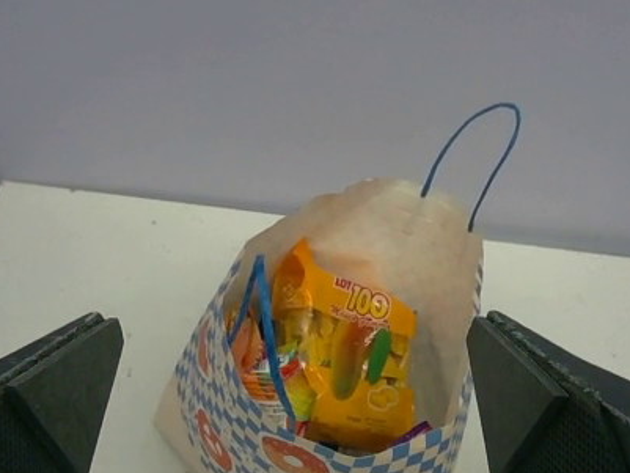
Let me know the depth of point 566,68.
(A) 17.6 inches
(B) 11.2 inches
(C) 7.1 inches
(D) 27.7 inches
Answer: D
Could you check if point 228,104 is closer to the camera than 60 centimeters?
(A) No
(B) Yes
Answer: A
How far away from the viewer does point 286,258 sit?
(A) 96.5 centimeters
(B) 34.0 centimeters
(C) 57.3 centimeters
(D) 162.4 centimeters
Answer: C
